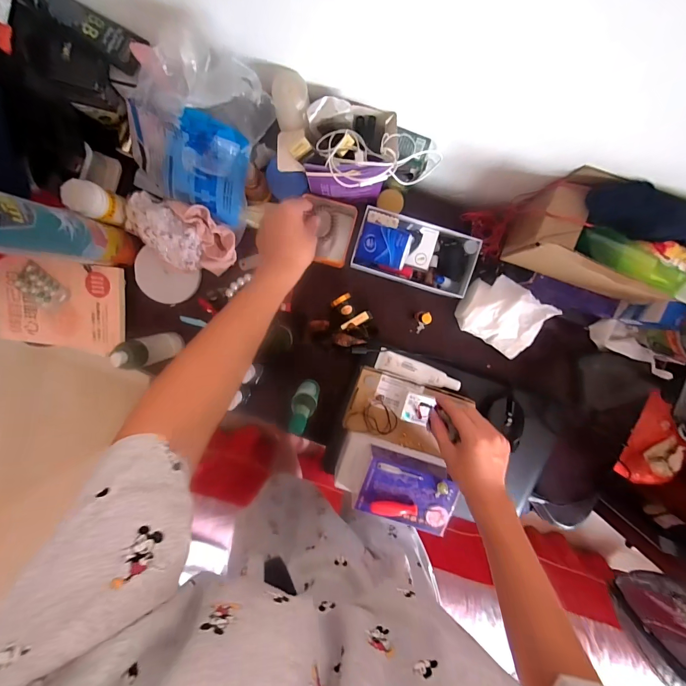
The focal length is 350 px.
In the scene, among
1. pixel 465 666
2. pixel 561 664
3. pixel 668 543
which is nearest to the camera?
pixel 465 666

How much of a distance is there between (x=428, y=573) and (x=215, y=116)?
0.733m

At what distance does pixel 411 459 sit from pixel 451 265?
12.40 inches

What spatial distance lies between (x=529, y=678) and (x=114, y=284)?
759 millimetres

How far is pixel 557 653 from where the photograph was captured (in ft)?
1.122

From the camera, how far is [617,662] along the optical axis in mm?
962

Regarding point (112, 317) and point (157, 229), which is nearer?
point (157, 229)

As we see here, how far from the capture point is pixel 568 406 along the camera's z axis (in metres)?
0.625

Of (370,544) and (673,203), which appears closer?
(673,203)

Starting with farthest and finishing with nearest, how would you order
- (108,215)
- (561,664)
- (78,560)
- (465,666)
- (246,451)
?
(246,451), (108,215), (561,664), (465,666), (78,560)

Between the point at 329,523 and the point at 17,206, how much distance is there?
0.606 metres

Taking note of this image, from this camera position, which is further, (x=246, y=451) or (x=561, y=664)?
(x=246, y=451)

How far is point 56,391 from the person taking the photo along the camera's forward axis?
173.7 centimetres

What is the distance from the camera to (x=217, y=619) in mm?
228

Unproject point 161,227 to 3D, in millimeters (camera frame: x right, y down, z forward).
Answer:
(-277, -176, 533)

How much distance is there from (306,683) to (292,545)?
0.352m

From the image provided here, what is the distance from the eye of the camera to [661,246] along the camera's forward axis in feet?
1.283

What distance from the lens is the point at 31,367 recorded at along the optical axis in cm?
163.9

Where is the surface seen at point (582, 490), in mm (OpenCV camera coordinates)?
(459, 283, 668)

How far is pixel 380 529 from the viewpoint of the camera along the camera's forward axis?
598 millimetres

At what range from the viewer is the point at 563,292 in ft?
1.815

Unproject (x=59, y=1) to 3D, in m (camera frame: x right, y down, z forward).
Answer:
(-0.329, -0.396, 0.405)

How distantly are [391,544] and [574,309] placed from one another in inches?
19.06
